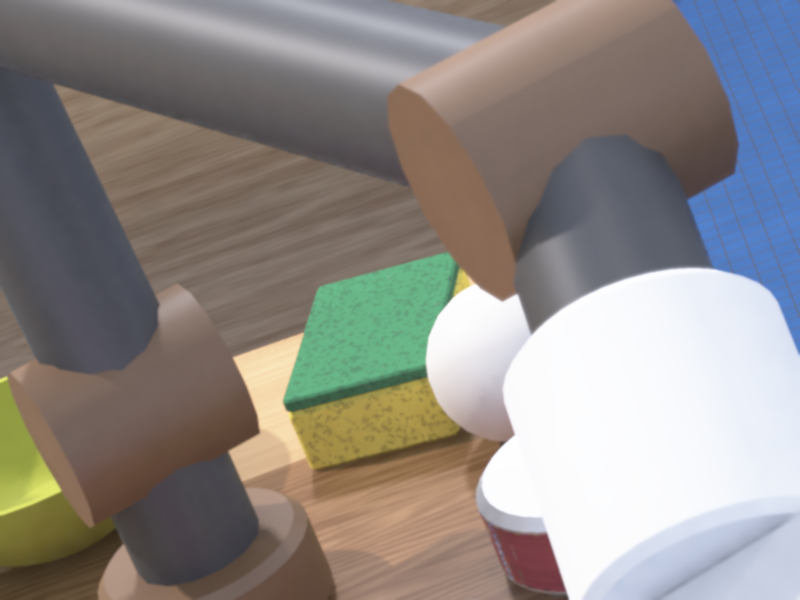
What distance is the sponge seen at x=371, y=363 from the camera at (centimetres)? Return JSON.
=> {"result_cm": 118.6}
What's the depth to point x=687, y=18 (centimetres)? Return JSON.
=> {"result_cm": 349.6}
What's the distance to point x=789, y=106 from the camera position (centimetres)? Return JSON.
=> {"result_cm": 317.1}
Compute the depth of point x=664, y=431 in camera coordinates. I need it in centimetres. Return JSON.
=> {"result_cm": 68.9}
Estimate, in the real 3D scene, the distance from the sponge seen at x=371, y=363 to point x=509, y=546. I need it in centimetres. Return JSON.
=> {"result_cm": 16.1}
Now find how far point x=501, y=440 is from point x=664, y=431. I need it in centimetres. Return JSON.
=> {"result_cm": 45.7}
For this image, determine the depth of point x=501, y=440. I need it in centimetres. Return JSON.
=> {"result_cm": 114.6}
Depth estimate for point x=509, y=546, please. I need it in centimetres. Return JSON.
=> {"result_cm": 104.6}
